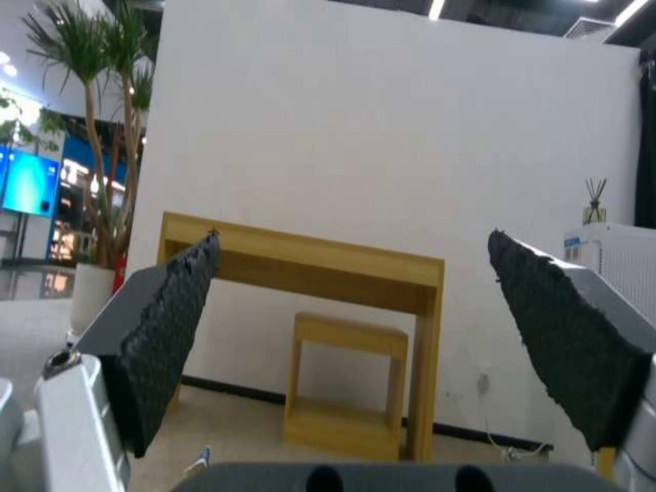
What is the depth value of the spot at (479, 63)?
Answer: It's about 225.8 centimeters away.
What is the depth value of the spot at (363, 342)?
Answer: It's about 165.4 centimeters away.
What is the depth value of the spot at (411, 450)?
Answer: It's about 165.3 centimeters away.
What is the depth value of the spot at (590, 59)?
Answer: It's about 225.5 centimeters away.
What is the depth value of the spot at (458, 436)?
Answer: It's about 206.8 centimeters away.
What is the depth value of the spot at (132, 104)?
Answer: It's about 245.1 centimeters away.
